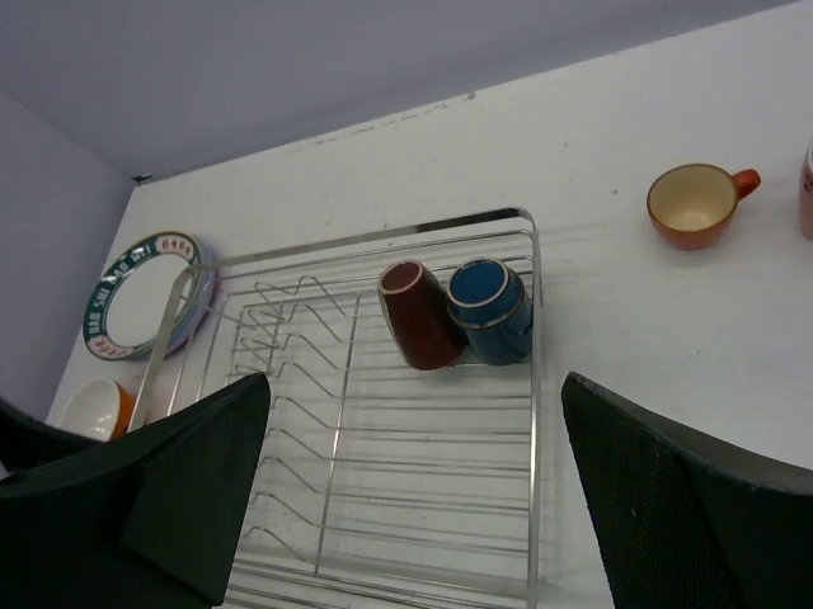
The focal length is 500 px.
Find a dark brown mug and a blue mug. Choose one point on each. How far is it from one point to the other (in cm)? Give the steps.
Dark brown mug: pixel (430, 341), depth ≈ 42.7 cm
Blue mug: pixel (489, 303), depth ≈ 37.3 cm
Offset across the image ≈ 5.3 cm
Depth offset = 42.7 - 37.3 = 5.4 cm
Distance = √(offset across the image² + depth offset²) = √(5.3² + 5.4²) = 7.6 cm
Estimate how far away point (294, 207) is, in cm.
68.5
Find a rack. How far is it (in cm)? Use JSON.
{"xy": [399, 497], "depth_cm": 45.7}
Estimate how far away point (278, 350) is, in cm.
59.3
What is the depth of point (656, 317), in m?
0.42
